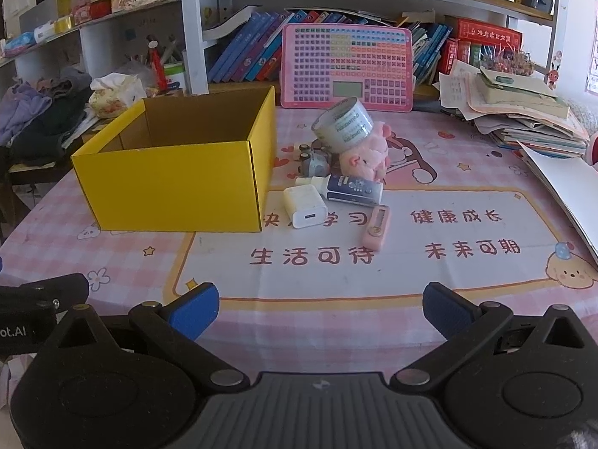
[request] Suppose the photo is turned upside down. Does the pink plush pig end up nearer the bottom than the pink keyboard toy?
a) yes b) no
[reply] b)
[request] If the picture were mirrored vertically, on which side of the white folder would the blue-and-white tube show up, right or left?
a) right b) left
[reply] b)
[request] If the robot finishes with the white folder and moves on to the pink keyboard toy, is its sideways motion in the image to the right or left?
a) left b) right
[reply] a)
